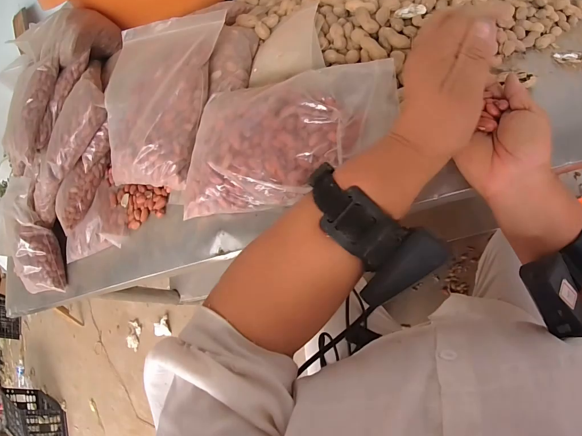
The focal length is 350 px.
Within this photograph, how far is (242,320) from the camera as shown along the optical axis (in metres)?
0.238

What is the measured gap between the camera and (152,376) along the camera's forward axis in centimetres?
23.7

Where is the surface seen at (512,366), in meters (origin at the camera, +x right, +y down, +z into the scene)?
(0.134, 0.097, 0.173)

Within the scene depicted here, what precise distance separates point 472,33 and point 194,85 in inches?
11.95

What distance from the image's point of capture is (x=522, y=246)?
0.221 m

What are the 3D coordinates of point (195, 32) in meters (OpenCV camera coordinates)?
(-0.132, -0.222, 0.377)

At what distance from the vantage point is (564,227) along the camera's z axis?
0.638 ft

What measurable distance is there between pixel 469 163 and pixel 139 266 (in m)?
0.391

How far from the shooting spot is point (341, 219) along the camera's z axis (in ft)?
0.742

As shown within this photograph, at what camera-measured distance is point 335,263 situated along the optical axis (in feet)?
0.768

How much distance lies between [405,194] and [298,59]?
0.765 feet

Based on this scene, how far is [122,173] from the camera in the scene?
1.337ft

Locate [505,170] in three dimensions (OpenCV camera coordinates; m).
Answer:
(0.154, -0.036, 0.216)

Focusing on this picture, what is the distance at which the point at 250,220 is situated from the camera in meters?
0.364

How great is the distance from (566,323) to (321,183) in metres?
0.209

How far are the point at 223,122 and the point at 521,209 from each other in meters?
0.291

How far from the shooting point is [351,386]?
21.3cm
